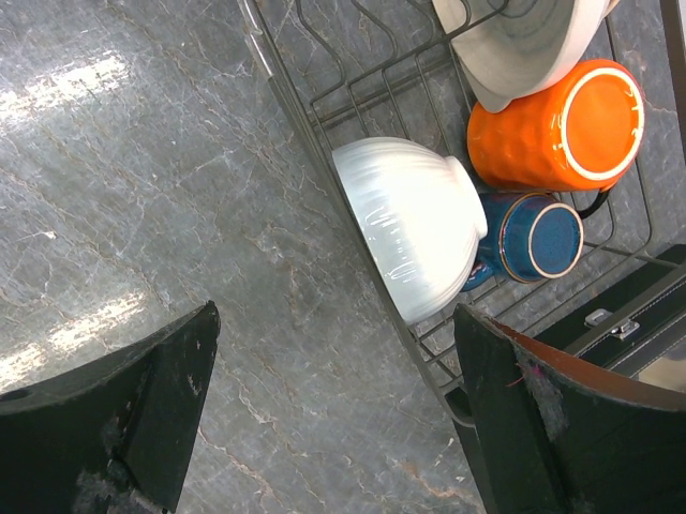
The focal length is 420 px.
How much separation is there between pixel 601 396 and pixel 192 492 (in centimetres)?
34.3

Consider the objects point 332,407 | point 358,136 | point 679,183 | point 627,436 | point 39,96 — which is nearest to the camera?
point 627,436

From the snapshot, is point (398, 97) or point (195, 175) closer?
point (195, 175)

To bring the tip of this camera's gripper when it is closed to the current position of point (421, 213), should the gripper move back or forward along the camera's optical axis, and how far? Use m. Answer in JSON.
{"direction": "forward", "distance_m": 0.066}

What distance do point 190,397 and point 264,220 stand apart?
7.92 inches

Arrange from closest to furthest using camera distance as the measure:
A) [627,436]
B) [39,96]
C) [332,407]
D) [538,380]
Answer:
1. [627,436]
2. [538,380]
3. [39,96]
4. [332,407]

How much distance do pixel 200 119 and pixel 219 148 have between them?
0.072 feet

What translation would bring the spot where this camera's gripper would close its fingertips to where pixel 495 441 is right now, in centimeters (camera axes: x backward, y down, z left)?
(3.7, 2.9, -4.3)

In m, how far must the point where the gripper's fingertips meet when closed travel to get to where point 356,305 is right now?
0.20

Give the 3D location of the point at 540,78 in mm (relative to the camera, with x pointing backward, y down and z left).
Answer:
(-226, -98, -108)

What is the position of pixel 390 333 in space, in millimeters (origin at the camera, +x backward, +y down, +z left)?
(-364, 66, -43)

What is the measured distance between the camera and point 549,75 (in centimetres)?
21.6

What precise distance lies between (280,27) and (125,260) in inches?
7.60

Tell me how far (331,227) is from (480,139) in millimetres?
131

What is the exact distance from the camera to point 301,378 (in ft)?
1.12

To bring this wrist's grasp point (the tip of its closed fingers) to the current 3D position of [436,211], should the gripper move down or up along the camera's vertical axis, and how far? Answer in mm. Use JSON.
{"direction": "up", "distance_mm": 45}

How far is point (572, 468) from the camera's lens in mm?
75

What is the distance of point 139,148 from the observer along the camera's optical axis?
0.27 metres

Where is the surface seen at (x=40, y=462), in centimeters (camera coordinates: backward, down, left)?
(-6.1, 3.0, 4.5)

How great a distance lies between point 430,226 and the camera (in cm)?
21.6

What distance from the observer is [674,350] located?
397 mm

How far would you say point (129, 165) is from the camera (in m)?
0.27

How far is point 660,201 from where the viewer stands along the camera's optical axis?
457 mm

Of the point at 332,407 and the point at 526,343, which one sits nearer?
the point at 526,343

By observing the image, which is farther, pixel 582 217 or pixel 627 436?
pixel 582 217

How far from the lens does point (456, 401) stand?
0.39m

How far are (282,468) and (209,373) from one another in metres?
0.25
